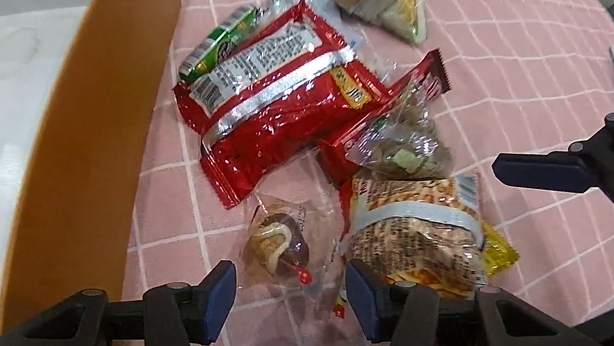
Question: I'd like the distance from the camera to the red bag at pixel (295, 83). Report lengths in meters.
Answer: 0.222

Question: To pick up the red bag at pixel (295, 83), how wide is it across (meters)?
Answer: 0.071

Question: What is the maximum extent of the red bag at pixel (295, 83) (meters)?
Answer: 0.113

